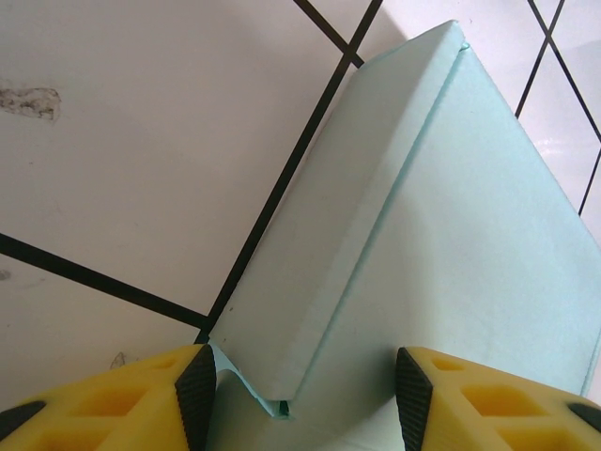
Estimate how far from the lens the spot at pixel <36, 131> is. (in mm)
82 millimeters
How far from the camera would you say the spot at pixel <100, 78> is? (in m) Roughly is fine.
0.09 meters
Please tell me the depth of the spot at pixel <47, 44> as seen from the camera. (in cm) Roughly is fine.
8 centimeters
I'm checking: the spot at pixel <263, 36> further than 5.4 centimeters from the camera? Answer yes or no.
yes
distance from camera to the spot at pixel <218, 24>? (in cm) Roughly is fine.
10 centimeters
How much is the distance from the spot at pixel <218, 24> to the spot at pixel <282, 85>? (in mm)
24 millimeters
